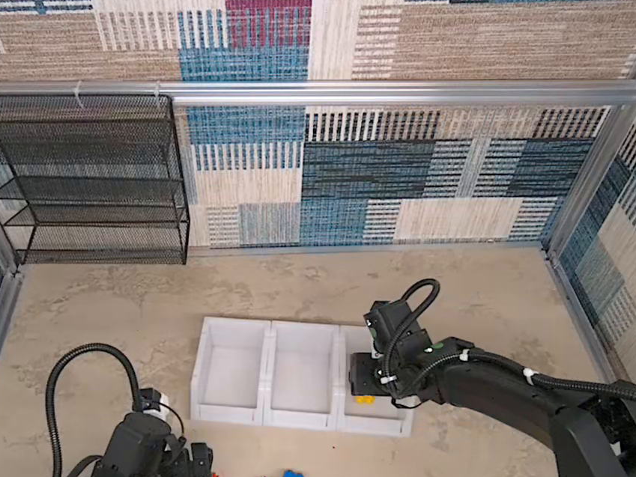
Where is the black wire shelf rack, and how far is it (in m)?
(67, 179), 1.113 m
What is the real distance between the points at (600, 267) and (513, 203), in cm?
21.0
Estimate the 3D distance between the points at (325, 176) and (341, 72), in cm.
21.8
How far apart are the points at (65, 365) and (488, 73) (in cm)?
82.7
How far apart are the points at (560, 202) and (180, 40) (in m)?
0.83
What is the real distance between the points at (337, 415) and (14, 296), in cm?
71.5
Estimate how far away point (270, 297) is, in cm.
114.9
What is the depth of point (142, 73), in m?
0.95
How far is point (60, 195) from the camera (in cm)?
114.6
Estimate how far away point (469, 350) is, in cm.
67.2
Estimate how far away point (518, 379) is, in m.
0.59
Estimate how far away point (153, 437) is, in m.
0.64
